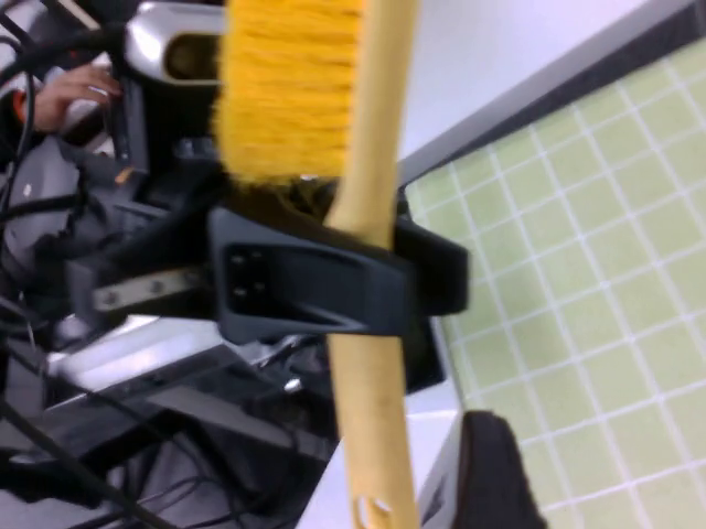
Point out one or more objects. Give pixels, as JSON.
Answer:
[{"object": "brush", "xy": [371, 220]}]

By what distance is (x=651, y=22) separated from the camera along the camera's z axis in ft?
1.708

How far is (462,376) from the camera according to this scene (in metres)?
0.536

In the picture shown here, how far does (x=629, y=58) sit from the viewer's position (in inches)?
21.09

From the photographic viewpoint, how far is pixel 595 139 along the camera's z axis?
1.785 ft

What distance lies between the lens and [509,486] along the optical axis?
9.0 cm

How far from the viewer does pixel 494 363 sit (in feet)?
1.719

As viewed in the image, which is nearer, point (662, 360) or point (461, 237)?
point (662, 360)

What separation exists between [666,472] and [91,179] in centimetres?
38.3

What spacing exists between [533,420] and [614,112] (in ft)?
0.838

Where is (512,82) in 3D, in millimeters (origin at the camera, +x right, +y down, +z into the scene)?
(132, -161, 548)

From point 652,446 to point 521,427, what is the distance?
8.9cm

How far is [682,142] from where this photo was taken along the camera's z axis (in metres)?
0.503

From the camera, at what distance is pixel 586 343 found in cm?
48.9

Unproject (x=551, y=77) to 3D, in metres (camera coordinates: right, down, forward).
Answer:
(0.162, -0.163, 0.546)

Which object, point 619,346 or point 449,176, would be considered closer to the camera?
point 619,346

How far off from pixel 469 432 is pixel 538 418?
40.9 centimetres
